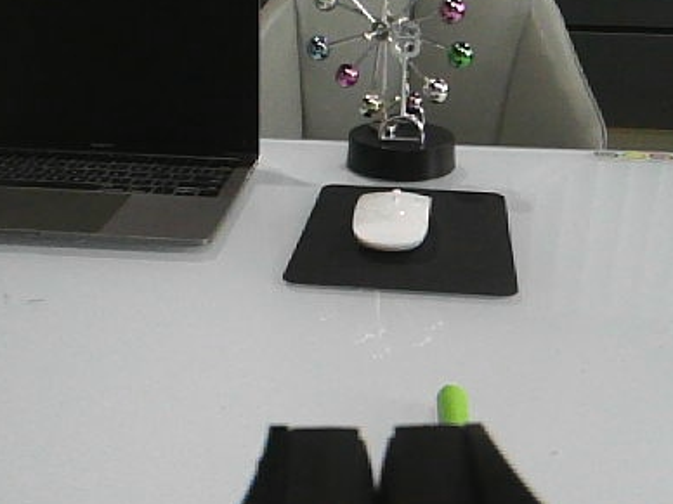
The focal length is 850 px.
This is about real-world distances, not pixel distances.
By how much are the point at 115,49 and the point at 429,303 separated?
430mm

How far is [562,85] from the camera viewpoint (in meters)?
0.93

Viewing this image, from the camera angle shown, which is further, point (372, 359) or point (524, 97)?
point (524, 97)

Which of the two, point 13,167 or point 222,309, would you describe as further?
point 13,167

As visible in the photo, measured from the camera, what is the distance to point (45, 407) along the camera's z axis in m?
0.45

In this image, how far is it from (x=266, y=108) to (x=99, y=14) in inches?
8.66

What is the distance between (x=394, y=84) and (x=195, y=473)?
1.722 ft

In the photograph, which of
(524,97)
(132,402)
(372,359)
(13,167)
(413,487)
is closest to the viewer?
(413,487)

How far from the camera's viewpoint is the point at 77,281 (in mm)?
586

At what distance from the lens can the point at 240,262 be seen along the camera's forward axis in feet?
2.03

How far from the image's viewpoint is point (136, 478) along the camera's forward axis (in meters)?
0.40

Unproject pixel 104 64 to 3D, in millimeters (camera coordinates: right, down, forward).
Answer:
(-218, -177, 819)

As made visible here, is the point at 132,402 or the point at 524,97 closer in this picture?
the point at 132,402

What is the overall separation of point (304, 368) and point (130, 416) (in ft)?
0.33

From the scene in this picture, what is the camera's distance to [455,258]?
62.3 cm

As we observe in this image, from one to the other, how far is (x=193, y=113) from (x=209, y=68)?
0.150 feet

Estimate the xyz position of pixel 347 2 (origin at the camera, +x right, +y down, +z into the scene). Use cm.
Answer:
(1.1, -23.6, 81.1)

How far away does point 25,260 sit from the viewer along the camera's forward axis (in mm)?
617

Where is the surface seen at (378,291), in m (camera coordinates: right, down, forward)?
(0.029, 0.027, 0.578)

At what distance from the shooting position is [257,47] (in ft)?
2.62

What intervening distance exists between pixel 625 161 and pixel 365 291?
1.289 ft

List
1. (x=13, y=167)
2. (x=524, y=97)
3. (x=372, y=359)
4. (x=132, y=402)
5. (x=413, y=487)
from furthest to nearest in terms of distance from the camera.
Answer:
(x=524, y=97) > (x=13, y=167) > (x=372, y=359) > (x=132, y=402) > (x=413, y=487)

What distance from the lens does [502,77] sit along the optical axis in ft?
3.33
